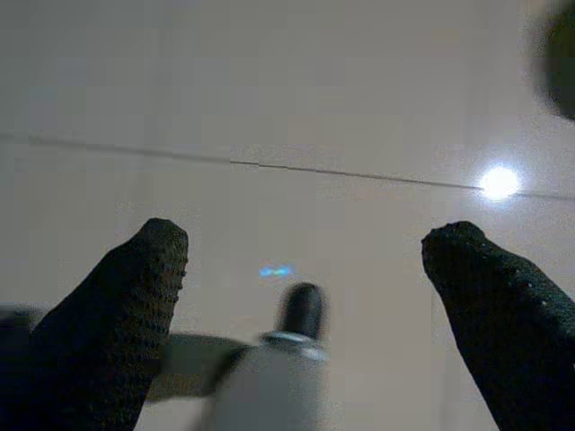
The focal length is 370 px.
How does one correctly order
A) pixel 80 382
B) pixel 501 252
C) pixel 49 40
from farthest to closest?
pixel 49 40, pixel 501 252, pixel 80 382

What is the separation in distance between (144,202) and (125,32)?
41.4cm

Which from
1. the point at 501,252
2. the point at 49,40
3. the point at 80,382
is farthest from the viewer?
the point at 49,40

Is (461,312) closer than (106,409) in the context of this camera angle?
No

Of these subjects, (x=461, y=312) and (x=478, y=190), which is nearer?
(x=461, y=312)

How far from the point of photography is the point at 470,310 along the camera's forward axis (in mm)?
83

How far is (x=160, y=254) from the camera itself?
0.267 feet

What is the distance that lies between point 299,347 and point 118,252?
0.205 meters

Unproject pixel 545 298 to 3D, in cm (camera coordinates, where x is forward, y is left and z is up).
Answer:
(6.3, -4.5, -1.5)

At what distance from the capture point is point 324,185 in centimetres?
65.6

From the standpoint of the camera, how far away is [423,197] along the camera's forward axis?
64.3 cm

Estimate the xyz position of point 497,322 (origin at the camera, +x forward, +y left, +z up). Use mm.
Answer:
(73, -42, -23)

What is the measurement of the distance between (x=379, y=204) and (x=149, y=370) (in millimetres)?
603

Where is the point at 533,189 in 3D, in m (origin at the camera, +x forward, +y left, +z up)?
(0.634, -0.429, 0.039)

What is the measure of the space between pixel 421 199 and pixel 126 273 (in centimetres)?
63.2

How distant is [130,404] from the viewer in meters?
0.067

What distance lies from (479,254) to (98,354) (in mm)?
76

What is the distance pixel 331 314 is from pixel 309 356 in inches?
14.94

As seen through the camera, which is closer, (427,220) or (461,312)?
(461,312)

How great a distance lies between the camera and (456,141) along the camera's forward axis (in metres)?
0.657

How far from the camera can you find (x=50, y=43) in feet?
2.727

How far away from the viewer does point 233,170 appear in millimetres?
676

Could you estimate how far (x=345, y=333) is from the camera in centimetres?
61.6
